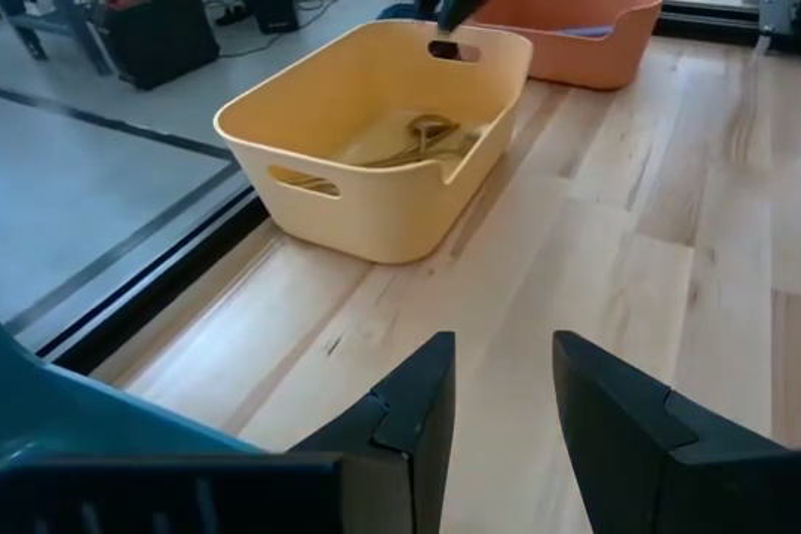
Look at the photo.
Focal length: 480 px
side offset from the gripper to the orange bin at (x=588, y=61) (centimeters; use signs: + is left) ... -10.3
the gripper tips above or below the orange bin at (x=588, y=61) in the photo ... below
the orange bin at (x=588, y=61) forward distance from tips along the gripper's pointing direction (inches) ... 15.2
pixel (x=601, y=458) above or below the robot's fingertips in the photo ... below
